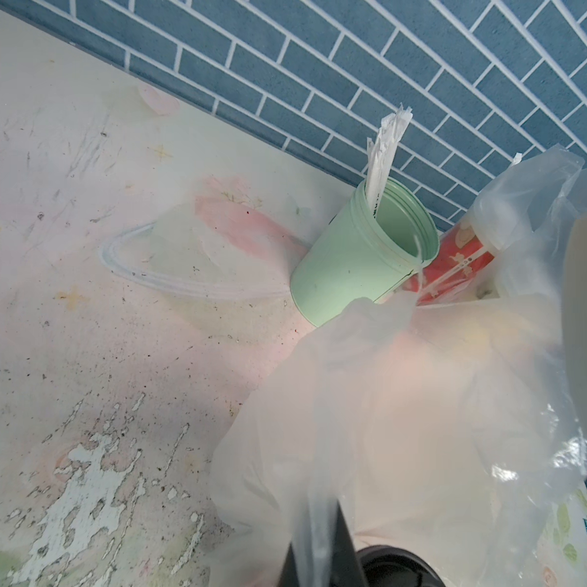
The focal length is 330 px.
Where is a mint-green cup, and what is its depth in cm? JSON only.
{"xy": [361, 254], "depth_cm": 32.2}
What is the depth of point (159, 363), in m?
0.307
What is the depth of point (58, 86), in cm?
37.3
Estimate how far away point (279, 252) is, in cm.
44.7
